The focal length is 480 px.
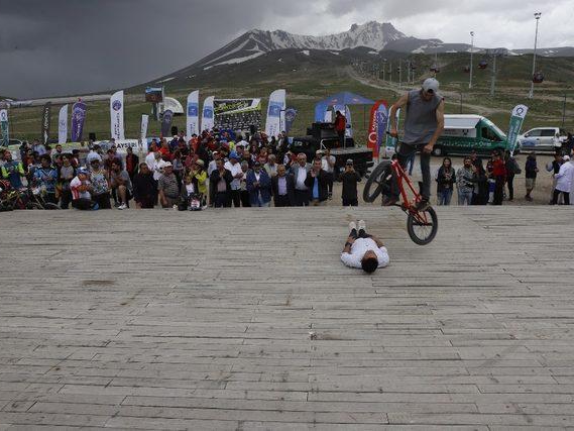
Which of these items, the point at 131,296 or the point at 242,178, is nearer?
the point at 131,296

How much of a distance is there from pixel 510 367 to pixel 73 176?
12.7 metres

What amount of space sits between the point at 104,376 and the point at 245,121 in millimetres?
32856

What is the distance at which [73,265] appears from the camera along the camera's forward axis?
7218 millimetres

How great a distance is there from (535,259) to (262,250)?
4.02 meters

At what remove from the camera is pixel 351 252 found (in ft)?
22.9

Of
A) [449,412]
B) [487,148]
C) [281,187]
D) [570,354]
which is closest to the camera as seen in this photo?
[449,412]

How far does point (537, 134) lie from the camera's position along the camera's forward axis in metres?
32.7

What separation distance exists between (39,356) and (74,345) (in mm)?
307

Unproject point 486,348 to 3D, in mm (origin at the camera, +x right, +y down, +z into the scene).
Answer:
(1836, 1224, 4432)

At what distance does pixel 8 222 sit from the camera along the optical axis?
1074 centimetres

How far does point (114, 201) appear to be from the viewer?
1638 centimetres

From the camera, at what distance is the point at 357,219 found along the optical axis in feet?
31.7

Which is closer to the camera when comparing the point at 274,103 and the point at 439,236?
the point at 439,236

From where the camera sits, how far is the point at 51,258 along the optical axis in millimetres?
7617

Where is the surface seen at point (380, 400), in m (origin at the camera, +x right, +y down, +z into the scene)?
(0.72, 1.41, 3.69)

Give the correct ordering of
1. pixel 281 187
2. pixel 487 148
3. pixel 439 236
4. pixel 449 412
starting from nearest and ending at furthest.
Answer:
1. pixel 449 412
2. pixel 439 236
3. pixel 281 187
4. pixel 487 148

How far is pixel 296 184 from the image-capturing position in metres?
12.2

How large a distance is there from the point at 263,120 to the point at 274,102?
91.3 ft

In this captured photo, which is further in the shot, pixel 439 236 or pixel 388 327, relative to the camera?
pixel 439 236

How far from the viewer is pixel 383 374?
403 cm

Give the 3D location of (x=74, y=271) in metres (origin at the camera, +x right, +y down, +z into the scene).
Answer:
(-3.06, 0.80, 6.99)

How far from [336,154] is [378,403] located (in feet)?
63.1
